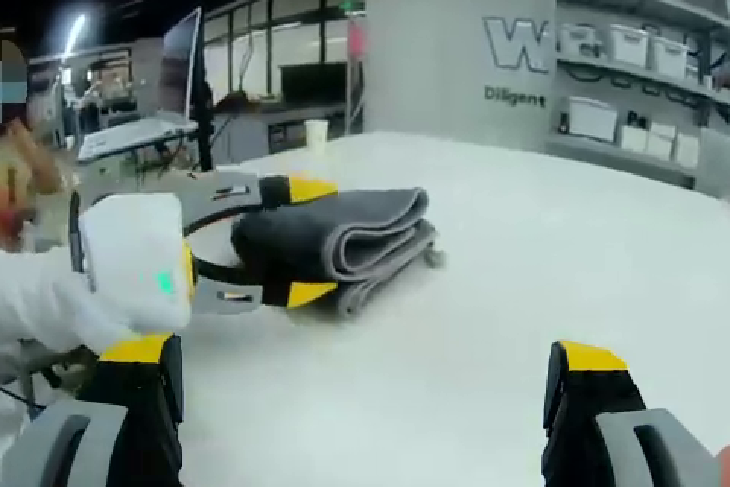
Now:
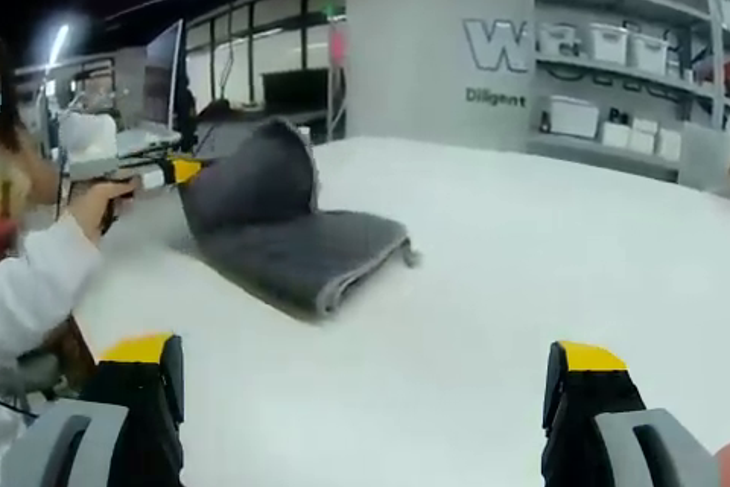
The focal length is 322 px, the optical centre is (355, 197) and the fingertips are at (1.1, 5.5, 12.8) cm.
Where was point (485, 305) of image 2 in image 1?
[508, 309]
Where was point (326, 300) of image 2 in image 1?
[349, 302]
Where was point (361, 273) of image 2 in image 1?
[385, 274]
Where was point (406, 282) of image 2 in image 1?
[429, 283]
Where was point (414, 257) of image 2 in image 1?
[437, 258]
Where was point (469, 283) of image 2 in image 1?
[492, 286]
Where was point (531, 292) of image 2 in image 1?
[551, 297]
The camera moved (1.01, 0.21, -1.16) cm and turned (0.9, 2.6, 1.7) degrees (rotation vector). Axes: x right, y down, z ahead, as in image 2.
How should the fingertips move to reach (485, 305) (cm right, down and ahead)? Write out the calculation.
In image 1: (508, 309)
Lens distortion: too large to triangulate
Depth by eye: about 29.6 cm
Right of the camera: about 13.3 cm
Down from the camera: about 11.0 cm
From the fingertips = (right, down, depth) - fingertips = (13.3, 11.0, 29.6) - (1.1, 5.5, 12.8) = (12.2, 5.5, 16.8) cm
Would closing now pinch that exact spot? no
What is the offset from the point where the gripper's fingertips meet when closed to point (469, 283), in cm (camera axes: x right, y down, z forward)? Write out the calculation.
In image 1: (492, 286)
Lens distortion: too large to triangulate
Depth by eye: about 33.6 cm
Right of the camera: about 12.8 cm
Down from the camera: about 9.7 cm
From the fingertips = (right, down, depth) - fingertips = (12.8, 9.7, 33.6) - (1.1, 5.5, 12.8) = (11.7, 4.2, 20.8) cm
Would closing now pinch that exact spot? no
